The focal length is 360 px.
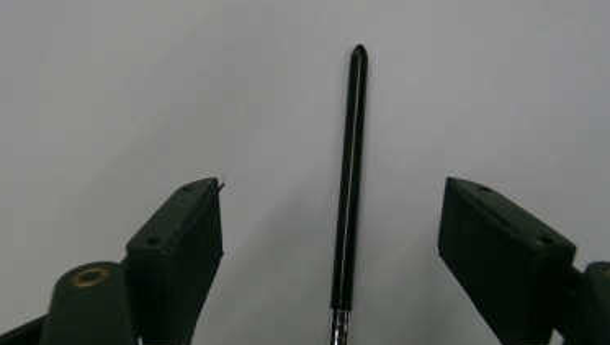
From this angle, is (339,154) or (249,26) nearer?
(339,154)

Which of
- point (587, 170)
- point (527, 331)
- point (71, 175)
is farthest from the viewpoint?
point (71, 175)

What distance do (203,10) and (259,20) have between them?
0.03 meters

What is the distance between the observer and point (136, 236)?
6.8 cm

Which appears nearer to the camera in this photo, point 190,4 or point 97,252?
point 97,252

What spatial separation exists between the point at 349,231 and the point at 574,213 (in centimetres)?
7.8

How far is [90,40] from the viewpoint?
170 mm

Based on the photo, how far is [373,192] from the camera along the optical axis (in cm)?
13.4

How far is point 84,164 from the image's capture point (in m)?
0.15

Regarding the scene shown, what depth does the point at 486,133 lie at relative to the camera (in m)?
0.14

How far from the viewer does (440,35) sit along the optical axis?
147 mm

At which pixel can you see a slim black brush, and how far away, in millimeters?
[349,182], 131 millimeters

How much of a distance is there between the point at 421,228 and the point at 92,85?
6.19 inches

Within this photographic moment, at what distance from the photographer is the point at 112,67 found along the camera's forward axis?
16.4 cm

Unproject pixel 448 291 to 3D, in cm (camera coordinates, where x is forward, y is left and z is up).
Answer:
(12.2, -4.9, -4.1)

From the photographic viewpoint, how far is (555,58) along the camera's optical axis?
0.14 meters

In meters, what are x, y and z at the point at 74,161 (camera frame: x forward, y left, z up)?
(0.154, 0.102, 0.005)

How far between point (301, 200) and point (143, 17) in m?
0.12
